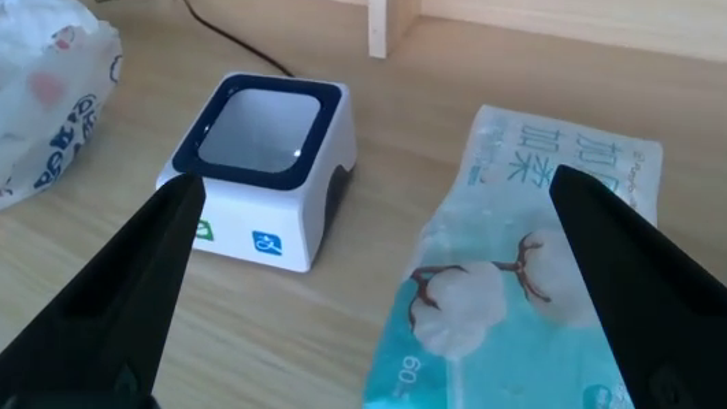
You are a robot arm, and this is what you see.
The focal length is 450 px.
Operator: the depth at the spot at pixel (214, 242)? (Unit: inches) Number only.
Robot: 11
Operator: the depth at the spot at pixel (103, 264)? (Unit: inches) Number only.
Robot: 3
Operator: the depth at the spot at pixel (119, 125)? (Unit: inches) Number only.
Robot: 14
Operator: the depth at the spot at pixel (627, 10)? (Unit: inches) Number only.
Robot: 14
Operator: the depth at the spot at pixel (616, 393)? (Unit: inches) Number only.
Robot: 6
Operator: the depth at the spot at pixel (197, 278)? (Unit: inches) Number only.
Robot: 11
